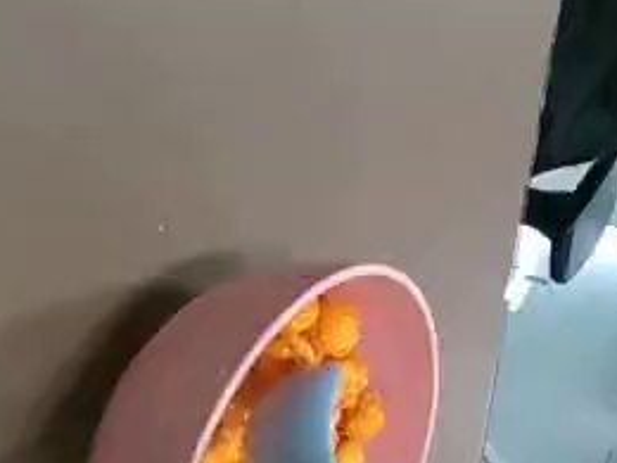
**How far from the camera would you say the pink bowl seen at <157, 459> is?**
8.9 in

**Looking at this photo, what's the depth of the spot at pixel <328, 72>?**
13.0 in

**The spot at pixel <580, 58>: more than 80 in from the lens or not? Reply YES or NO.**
NO

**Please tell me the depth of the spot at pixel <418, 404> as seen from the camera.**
12.7 in

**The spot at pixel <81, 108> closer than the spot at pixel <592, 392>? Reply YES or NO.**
YES

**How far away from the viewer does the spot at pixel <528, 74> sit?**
19.3 in

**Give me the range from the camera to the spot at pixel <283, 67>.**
12.1 in

